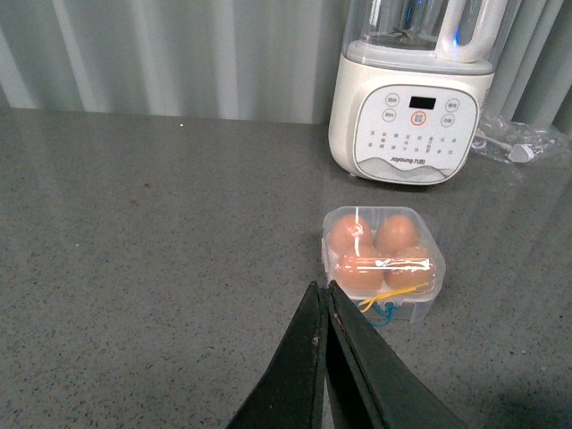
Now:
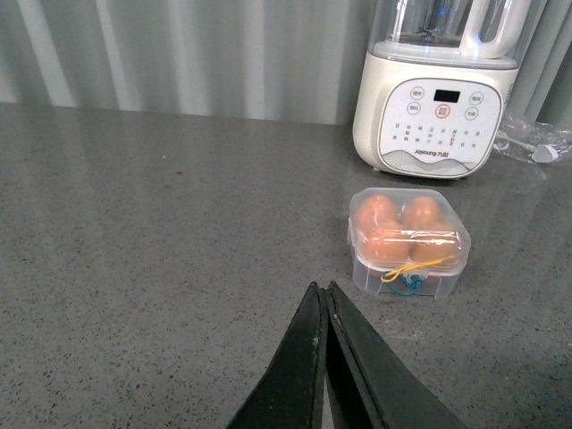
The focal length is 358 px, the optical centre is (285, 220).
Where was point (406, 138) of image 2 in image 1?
[382, 145]
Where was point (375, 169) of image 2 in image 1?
[352, 175]
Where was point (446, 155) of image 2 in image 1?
[423, 162]
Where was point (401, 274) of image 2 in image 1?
[375, 303]
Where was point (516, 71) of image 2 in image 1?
[492, 75]
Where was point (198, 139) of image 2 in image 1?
[168, 144]
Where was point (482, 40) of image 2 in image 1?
[458, 43]
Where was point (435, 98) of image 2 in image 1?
[411, 105]
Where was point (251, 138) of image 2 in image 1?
[224, 141]
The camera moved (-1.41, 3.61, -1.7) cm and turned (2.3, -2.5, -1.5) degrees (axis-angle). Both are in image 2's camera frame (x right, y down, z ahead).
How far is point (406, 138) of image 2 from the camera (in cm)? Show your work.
Same point in image 1: (382, 145)
Lens distortion: small
Corrected for the turn = (382, 145) rotated by (-2.3, 2.5, 1.5) degrees = (400, 162)
Disparity in y = 162 − 138 = 24 px
Pixels from centre = 162 − 220 = -58 px
Depth = (focal length × move down − pixels from centre × move ahead) ÷ disparity = (358 × 3.61 − (-58) × (-1.7)) ÷ 24 = (1292.38 − 98.6) ÷ 24 = 1193.78 ÷ 24 = 49.7 cm
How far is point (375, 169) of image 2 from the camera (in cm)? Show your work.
Same point in image 1: (352, 175)
Lens distortion: small
Corrected for the turn = (352, 175) rotated by (-2.3, 2.5, 1.5) degrees = (369, 191)
Disparity in y = 191 − 169 = 22 px
Pixels from centre = 191 − 220 = -29 px
Depth = (focal length × move down − pixels from centre × move ahead) ÷ disparity = (358 × 3.61 − (-29) × (-1.7)) ÷ 22 = (1292.38 − 49.3) ÷ 22 = 1243.08 ÷ 22 = 56.5 cm
